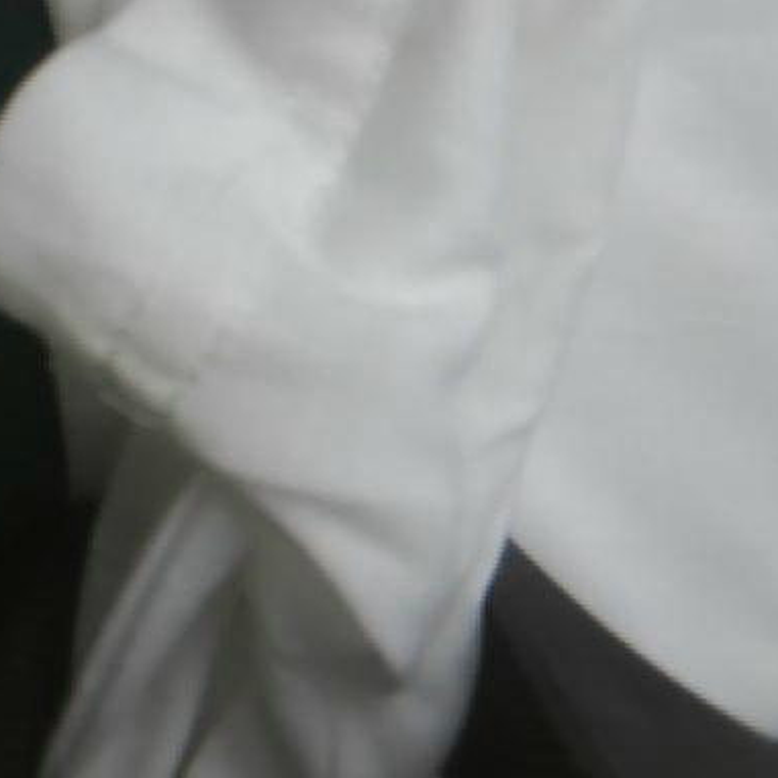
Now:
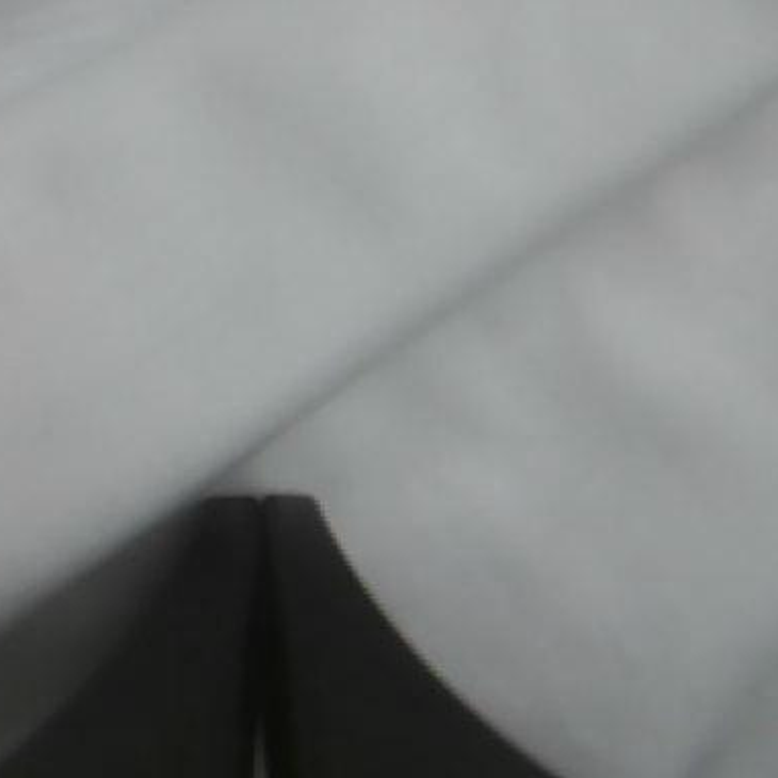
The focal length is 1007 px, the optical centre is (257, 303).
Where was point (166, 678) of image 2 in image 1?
on the gripper
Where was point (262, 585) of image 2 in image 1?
on the gripper
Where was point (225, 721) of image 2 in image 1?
on the gripper
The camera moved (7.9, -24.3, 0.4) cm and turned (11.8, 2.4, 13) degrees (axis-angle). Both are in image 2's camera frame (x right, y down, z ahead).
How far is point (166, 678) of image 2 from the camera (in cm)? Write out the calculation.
Match in image 1: it moves with the camera, so can't triangulate
Depth by eye ≈ 7.9 cm
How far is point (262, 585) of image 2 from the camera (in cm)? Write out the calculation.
Match in image 1: it moves with the camera, so can't triangulate
Depth by eye ≈ 10.0 cm
